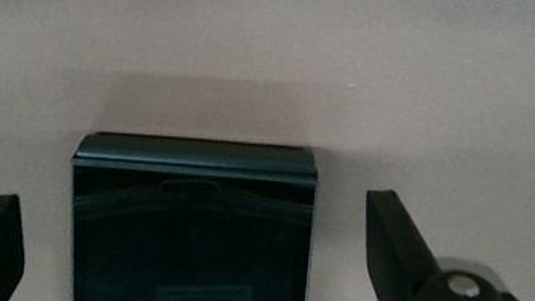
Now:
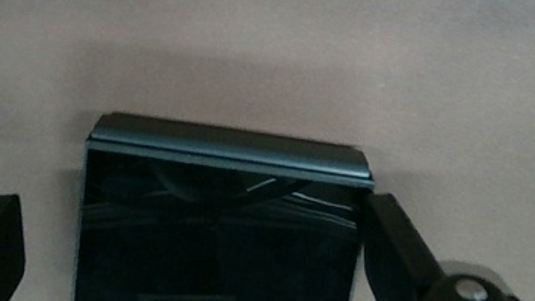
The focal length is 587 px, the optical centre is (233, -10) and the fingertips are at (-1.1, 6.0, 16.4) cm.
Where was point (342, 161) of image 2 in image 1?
[295, 162]
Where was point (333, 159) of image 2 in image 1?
[288, 161]
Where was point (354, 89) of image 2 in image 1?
[326, 92]
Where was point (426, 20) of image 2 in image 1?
[391, 29]
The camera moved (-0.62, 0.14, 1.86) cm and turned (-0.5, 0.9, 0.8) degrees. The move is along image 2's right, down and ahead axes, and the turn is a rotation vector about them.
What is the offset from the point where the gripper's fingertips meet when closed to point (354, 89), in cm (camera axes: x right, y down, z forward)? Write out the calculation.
Match in image 1: (326, 92)
Lens distortion: small
Without the rotation = (326, 92) rotated by (0.5, -0.9, -0.8) degrees = (318, 85)
Shift in x = 318 - 354 = -36 px
Pixels from centre = 318 - 233 = 85 px
Depth = (focal length * move right - pixels from centre * move ahead) / shift = (587 * (-0.62) - 85 * 1.86) / (-36) = (-363.94 - 158.1) / (-36) = -522.04 / (-36) = 14.5 cm
Right of the camera = (x - centre x) * depth / focal length = (354 - 233) * 14.5 / 587 = 3.0 cm
Down from the camera = (y - centre y) * depth / focal length = (89 - (-10)) * 14.5 / 587 = 2.4 cm
From the fingertips = (right, down, depth) - fingertips = (3.0, 2.4, 14.5) - (-1.1, 6.0, 16.4) = (4.1, -3.6, -1.9) cm
Would the fingertips close on that exact spot? no
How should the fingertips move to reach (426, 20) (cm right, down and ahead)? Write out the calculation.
Match in image 1: (391, 29)
Lens distortion: small
Without the rotation = (391, 29) rotated by (0.5, -0.9, -0.8) degrees = (382, 22)
Shift in x = 382 - 426 = -44 px
Pixels from centre = 382 - 233 = 149 px
Depth = (focal length * move right - pixels from centre * move ahead) / shift = (587 * (-0.62) - 149 * 1.86) / (-44) = (-363.94 - 277.14) / (-44) = -641.08 / (-44) = 14.6 cm
Right of the camera = (x - centre x) * depth / focal length = (426 - 233) * 14.6 / 587 = 4.8 cm
Down from the camera = (y - centre y) * depth / focal length = (20 - (-10)) * 14.6 / 587 = 0.7 cm
From the fingertips = (right, down, depth) - fingertips = (4.8, 0.7, 14.6) - (-1.1, 6.0, 16.4) = (5.9, -5.3, -1.8) cm
Would the fingertips close on that exact spot? no
